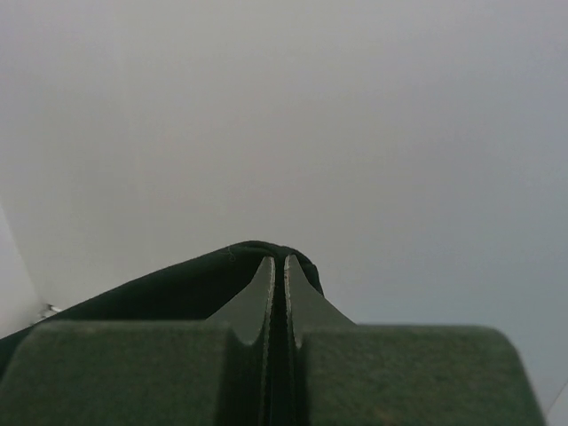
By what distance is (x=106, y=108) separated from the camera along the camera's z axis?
61.3 cm

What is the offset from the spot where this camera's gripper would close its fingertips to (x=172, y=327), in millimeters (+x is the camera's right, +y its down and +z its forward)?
(-10, -8, -115)

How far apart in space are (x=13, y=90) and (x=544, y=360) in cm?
106.5

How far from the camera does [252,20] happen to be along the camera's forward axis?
48.3 centimetres

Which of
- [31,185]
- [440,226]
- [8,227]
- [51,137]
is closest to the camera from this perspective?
[440,226]

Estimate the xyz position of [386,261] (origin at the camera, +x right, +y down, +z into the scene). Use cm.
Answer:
(17.2, 7.5, 58.7)

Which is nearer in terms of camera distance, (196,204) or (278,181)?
(278,181)

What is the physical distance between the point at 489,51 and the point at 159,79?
0.475 meters

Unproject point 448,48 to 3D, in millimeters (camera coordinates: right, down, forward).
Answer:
(205, -210, 430)

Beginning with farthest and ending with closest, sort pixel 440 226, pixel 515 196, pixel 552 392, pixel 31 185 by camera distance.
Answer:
pixel 31 185 → pixel 552 392 → pixel 440 226 → pixel 515 196

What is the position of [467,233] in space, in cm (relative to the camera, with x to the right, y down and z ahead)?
(27.8, 2.6, 52.6)

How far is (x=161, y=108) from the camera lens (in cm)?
58.3

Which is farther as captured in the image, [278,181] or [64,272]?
[64,272]

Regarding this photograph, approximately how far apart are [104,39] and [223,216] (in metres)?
0.348

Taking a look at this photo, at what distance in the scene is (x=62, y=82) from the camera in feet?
2.011

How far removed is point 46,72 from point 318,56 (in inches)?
19.30

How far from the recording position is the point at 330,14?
45.3 cm

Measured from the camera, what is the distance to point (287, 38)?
1.576 feet

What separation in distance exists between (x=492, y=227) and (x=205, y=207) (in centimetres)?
47.4

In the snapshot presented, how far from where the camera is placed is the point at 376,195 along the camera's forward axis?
1.777ft

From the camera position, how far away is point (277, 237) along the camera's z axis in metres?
0.629

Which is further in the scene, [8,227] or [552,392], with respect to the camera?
[8,227]

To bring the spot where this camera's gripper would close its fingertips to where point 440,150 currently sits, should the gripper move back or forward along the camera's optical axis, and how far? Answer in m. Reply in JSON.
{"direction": "forward", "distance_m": 0.336}

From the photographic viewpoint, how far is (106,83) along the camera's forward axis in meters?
0.591

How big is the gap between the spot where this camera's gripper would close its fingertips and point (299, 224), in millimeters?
456

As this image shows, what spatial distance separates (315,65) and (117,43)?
0.325 metres

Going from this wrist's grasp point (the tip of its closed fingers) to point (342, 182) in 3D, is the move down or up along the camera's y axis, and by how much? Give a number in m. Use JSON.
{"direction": "up", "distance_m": 0.074}
